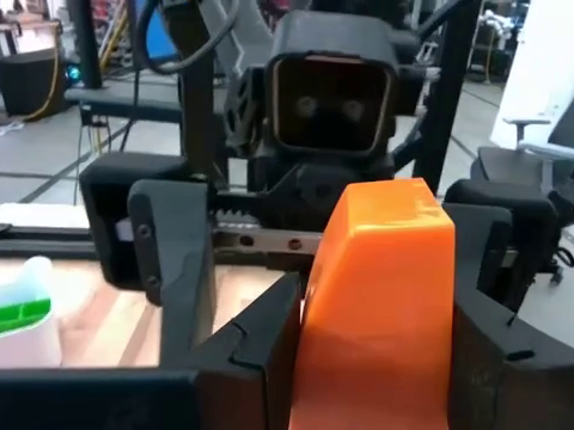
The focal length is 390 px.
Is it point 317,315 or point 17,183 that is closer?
point 317,315

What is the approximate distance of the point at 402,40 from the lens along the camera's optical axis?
14.3 centimetres

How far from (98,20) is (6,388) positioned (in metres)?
1.319

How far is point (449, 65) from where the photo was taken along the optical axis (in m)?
0.495

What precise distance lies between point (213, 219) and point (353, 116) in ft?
0.231

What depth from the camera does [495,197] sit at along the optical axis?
14.1 centimetres

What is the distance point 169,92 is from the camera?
1136 millimetres

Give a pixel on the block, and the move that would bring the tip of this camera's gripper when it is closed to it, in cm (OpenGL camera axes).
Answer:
[378, 300], offset (-0.2, 0.3, 3.3)

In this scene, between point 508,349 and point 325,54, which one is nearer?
point 508,349

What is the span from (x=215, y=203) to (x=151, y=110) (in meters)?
0.998

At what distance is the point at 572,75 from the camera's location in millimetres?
2947

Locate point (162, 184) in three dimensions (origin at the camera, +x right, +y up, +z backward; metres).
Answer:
(-0.044, 0.011, -0.142)

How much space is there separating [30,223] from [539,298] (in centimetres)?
226.4

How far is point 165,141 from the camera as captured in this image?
3480 mm

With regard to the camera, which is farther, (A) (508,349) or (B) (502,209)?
(B) (502,209)

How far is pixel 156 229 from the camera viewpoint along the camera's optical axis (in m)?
0.139

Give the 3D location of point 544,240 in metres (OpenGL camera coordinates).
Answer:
(0.103, -0.010, -0.146)

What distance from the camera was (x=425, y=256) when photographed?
0.072 meters
